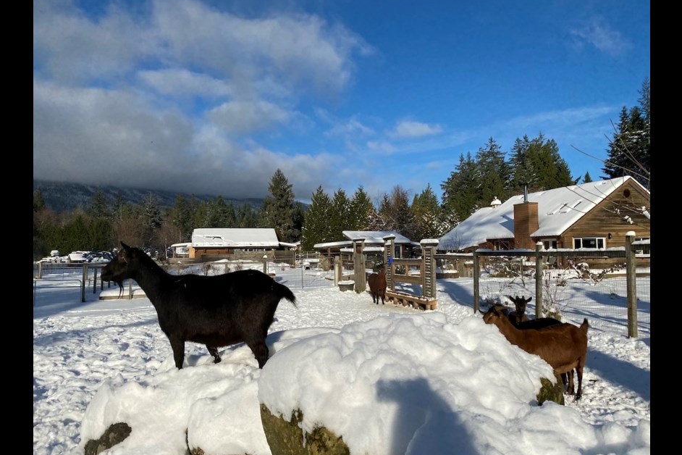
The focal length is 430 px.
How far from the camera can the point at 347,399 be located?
320cm

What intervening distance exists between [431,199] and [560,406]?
70345mm

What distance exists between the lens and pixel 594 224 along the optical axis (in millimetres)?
29501

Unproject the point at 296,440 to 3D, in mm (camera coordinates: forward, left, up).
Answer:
(3385, 348, -1664)

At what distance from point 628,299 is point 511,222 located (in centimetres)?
2820

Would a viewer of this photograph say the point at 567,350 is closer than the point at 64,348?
Yes

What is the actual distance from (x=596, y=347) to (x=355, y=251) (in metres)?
11.7

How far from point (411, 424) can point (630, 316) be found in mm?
7501

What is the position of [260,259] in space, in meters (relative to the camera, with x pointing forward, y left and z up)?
(36.98, 6.90, -2.76)

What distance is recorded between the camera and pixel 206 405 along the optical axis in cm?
423

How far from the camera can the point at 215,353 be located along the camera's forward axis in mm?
5417

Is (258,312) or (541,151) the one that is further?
(541,151)

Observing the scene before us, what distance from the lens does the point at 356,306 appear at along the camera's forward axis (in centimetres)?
1555

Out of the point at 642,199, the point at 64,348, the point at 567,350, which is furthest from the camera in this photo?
the point at 642,199

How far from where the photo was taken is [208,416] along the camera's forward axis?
162 inches

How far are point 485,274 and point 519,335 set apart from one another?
19099 mm

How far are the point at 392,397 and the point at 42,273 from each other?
38.6 m

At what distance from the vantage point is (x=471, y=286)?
61.3 feet

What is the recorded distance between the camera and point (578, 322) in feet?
32.6

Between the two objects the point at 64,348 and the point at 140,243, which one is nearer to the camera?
the point at 64,348

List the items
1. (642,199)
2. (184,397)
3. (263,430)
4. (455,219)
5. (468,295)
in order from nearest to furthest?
(263,430) → (184,397) → (468,295) → (642,199) → (455,219)

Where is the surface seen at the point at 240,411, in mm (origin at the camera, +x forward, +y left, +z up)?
(4088, 948, -1742)

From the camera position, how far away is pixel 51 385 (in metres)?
6.53
